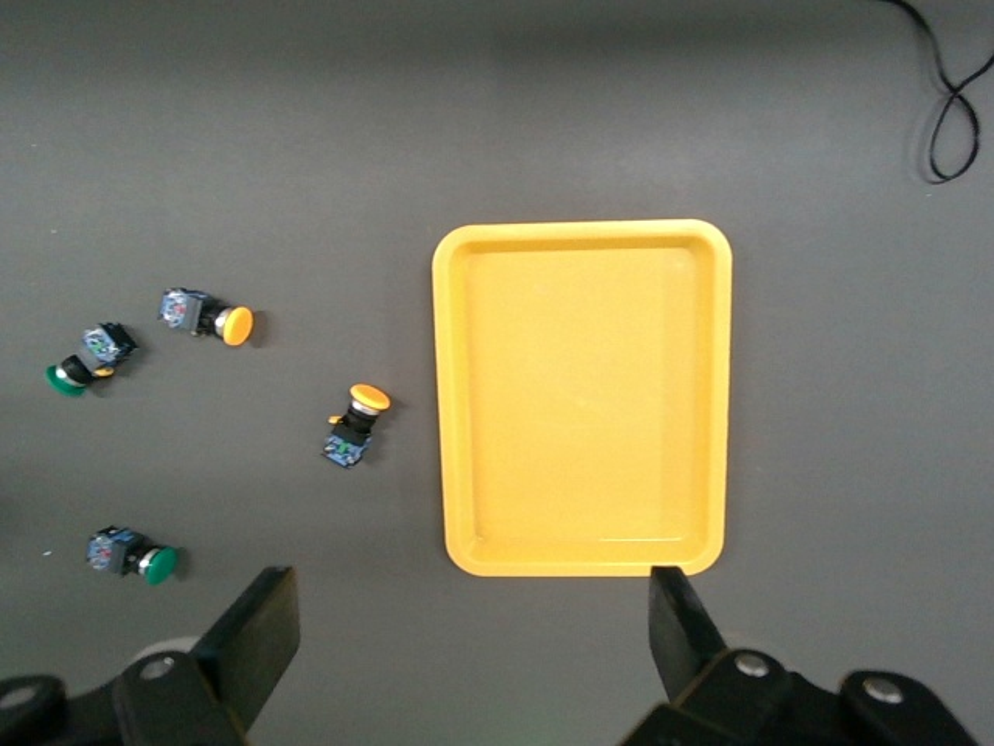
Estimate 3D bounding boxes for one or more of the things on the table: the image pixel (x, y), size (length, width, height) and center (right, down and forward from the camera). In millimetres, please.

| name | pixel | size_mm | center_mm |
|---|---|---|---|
| small toy figure | [104, 347] | [86, 38, 37] | [-391, -12, 585] |
| small toy figure | [196, 313] | [84, 39, 35] | [-277, -55, 572] |
| small toy figure | [350, 437] | [81, 42, 29] | [-138, 49, 583] |

